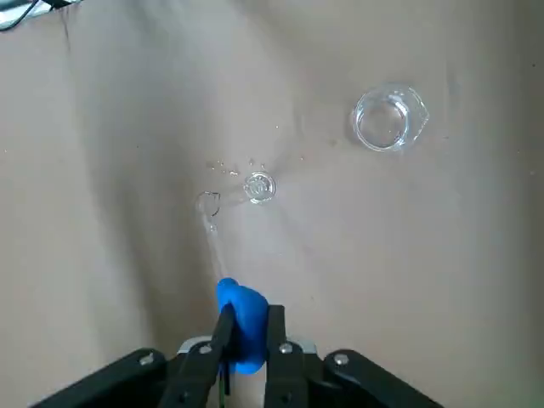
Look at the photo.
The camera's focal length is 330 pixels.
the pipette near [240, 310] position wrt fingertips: 6 millimeters left / 11 millimeters up / 14 millimeters back
